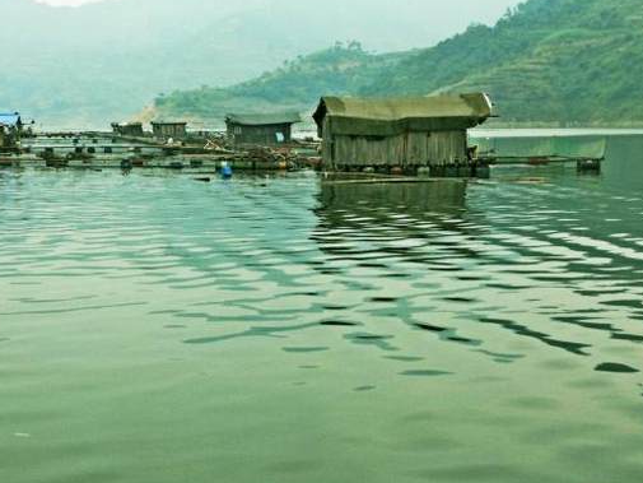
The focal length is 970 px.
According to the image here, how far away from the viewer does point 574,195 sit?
53776 millimetres

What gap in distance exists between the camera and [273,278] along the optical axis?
24.5 meters

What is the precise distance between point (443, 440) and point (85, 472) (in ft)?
14.3

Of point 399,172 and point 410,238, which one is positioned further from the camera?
point 399,172

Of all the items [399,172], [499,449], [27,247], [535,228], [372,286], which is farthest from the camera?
[399,172]

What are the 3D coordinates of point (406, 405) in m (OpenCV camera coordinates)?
(1.15, 2.26, 13.40)

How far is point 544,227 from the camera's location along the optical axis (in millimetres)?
37729

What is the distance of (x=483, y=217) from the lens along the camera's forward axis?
41.1 metres

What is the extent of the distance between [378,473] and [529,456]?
1928 mm

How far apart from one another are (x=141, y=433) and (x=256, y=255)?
56.1ft

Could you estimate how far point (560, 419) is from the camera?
42.7ft

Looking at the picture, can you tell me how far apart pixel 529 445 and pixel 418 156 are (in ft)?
169

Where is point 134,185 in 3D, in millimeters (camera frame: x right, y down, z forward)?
(-12192, -3657, 62061)

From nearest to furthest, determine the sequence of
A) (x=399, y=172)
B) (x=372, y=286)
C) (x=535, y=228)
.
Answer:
(x=372, y=286)
(x=535, y=228)
(x=399, y=172)

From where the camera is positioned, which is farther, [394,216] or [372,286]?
[394,216]

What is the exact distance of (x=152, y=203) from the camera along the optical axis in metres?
48.8

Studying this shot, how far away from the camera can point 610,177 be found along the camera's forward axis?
226 ft

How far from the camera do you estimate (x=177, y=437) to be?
463 inches

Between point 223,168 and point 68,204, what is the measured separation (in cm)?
2140

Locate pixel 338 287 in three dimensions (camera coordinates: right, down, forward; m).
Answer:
(0.37, 1.09, 23.10)

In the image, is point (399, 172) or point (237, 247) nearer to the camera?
point (237, 247)

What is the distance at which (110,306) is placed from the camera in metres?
20.4

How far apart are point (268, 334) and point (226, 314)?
2.20 meters
